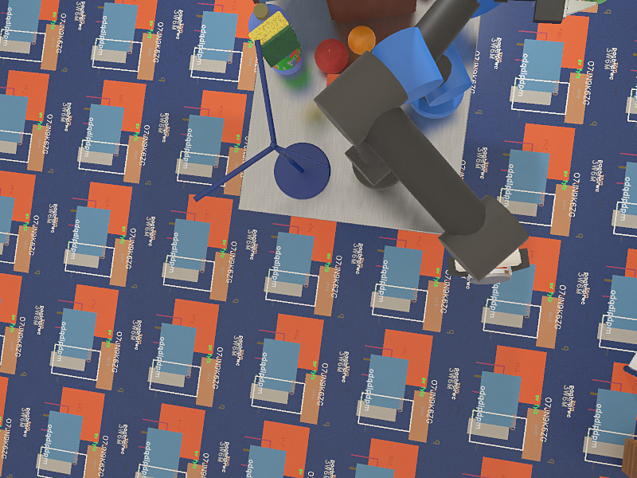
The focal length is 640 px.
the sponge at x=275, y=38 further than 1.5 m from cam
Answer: No
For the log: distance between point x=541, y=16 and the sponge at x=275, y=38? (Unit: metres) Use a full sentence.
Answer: Going straight from point x=541, y=16 to the sponge at x=275, y=38 covers 0.54 m.
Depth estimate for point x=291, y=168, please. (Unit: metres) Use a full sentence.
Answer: Measured from the camera, point x=291, y=168 is 1.58 m away.
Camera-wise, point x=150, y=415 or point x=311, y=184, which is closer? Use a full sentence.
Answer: Depth-wise, of point x=150, y=415 and point x=311, y=184, the nearer is point x=311, y=184.
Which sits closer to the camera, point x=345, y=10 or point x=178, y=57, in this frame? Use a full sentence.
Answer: Point x=345, y=10 and point x=178, y=57 differ in depth, and the closer of them is point x=345, y=10.
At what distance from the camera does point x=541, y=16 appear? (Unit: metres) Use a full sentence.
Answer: Relative to the camera, point x=541, y=16 sits at a depth of 1.29 m.
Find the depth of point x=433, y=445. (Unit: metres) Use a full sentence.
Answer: In camera coordinates, point x=433, y=445 has a depth of 2.24 m.
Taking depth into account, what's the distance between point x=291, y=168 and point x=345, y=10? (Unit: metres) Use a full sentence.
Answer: The distance of point x=291, y=168 from point x=345, y=10 is about 0.39 m.
